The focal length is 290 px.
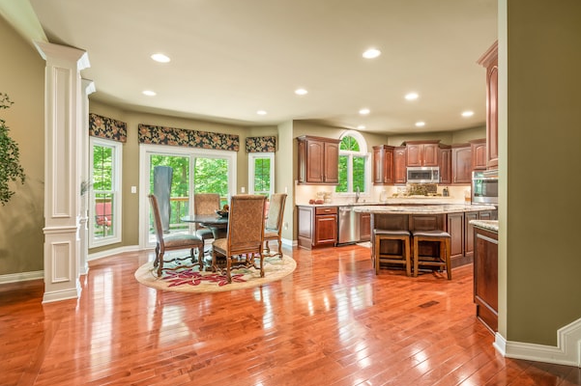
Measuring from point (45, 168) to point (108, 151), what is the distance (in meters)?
2.36

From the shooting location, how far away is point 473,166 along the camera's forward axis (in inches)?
244

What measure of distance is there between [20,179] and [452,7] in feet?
16.0

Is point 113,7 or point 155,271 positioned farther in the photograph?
point 155,271

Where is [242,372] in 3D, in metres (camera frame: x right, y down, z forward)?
(-0.30, 1.11, 1.79)

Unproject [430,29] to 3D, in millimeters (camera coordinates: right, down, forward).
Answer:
(1247, -1457, 2511)

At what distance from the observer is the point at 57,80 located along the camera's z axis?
9.49ft

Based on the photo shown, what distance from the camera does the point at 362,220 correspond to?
20.0 feet

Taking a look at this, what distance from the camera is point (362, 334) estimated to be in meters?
2.27

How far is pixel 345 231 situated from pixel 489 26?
4131 mm

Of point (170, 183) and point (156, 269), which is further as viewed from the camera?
point (170, 183)

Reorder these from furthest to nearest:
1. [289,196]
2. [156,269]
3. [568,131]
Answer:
[289,196]
[156,269]
[568,131]

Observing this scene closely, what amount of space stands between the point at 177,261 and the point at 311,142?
3.33 metres

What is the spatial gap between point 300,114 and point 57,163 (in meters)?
3.79

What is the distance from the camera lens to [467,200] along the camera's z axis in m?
6.73

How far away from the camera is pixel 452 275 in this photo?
3.87 meters

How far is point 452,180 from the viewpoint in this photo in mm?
6734

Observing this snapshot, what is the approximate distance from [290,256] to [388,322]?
264 centimetres

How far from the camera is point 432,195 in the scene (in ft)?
23.5

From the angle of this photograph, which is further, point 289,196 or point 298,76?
point 289,196

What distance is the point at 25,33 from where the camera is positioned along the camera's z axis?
334 centimetres

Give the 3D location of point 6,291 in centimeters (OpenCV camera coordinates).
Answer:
(-314, 109, 322)

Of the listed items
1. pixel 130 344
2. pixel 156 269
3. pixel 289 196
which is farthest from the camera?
pixel 289 196
